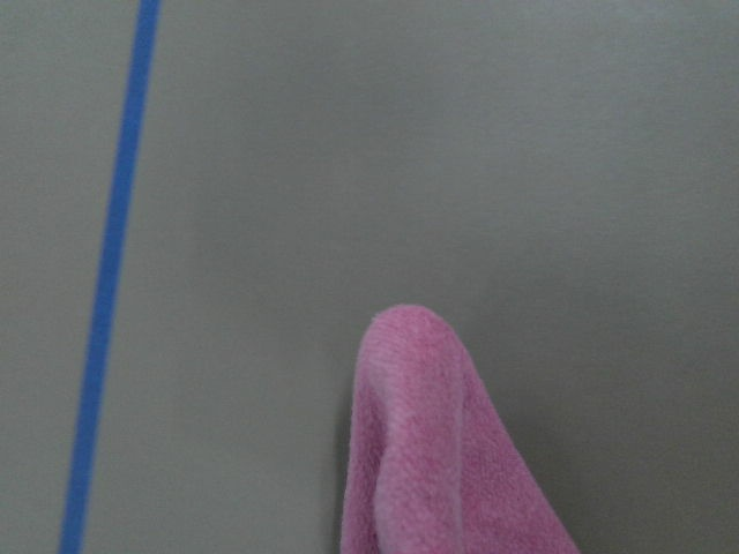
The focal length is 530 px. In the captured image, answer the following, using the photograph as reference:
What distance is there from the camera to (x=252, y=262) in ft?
0.702

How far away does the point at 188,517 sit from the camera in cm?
20.8

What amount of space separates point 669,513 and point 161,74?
0.850ft

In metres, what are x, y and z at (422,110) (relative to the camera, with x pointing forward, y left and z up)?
(0.209, -0.020, 0.065)

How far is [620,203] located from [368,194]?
93mm

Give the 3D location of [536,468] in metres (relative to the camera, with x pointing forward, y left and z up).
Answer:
(0.190, -0.059, -0.069)

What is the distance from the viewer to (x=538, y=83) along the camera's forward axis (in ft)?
0.667

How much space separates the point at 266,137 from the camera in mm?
218

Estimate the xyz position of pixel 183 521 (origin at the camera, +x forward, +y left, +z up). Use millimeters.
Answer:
(208, 73, -96)

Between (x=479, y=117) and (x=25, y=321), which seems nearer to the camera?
(x=479, y=117)

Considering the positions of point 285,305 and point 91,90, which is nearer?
point 285,305

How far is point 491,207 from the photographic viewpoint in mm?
201

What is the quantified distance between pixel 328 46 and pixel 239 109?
0.045 meters

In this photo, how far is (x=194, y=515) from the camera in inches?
8.18

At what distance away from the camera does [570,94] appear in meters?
0.201

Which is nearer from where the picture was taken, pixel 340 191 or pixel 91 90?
pixel 340 191

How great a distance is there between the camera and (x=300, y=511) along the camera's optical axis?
0.201 m

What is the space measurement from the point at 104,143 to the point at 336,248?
0.373 feet

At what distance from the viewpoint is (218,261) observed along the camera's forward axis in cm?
21.6

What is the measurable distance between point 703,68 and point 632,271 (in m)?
0.080
